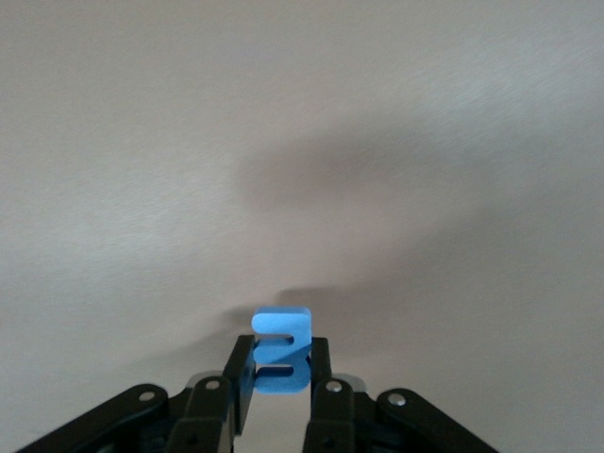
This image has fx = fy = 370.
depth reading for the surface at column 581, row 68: 7 inches
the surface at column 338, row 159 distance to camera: 7 inches
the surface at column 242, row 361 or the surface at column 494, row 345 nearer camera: the surface at column 242, row 361
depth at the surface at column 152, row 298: 7 inches
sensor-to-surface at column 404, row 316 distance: 7 inches
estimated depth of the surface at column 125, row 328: 7 inches
